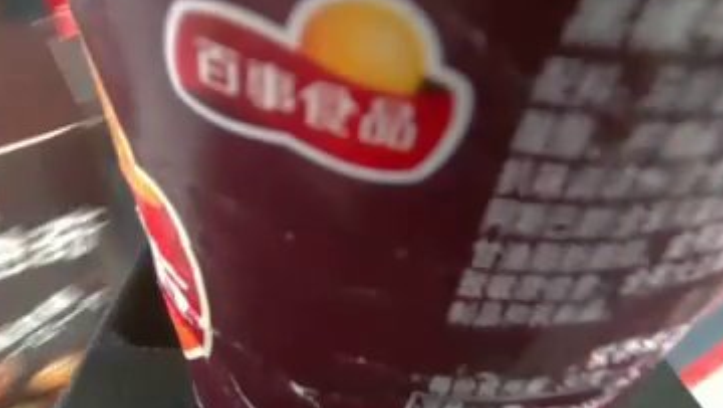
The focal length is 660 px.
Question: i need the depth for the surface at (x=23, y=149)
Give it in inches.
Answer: The camera is 5.4in from the surface at (x=23, y=149).

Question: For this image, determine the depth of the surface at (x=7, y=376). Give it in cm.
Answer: About 18.4cm.

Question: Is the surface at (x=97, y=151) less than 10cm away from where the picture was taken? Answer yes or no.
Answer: no

